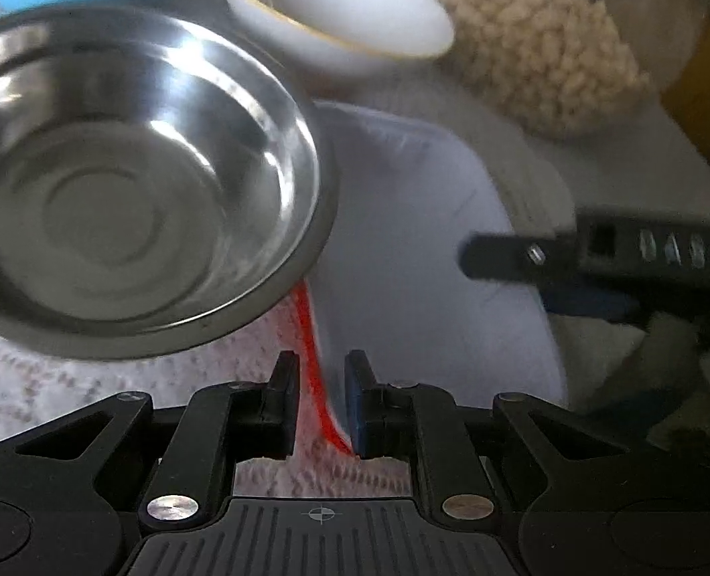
depth of pixel (129, 200) -> approximately 20.4 cm
Tell me if pixel (222, 50) is nearer to the camera than 9 cm. Return a boolean. -> false
Range to pixel (274, 276)? -> approximately 16.2 cm
How far is pixel (385, 219) from me, looking through this camera? -> approximately 26.1 cm
